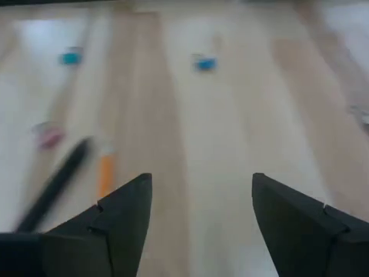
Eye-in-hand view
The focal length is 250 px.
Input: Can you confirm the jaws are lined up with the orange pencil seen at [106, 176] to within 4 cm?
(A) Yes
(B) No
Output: (B)
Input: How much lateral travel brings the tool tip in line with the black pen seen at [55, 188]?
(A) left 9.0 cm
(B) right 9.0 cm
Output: (A)
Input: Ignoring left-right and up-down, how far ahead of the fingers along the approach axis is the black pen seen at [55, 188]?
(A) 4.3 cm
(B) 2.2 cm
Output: (A)
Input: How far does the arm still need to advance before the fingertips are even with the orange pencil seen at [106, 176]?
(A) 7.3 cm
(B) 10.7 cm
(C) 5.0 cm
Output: (C)
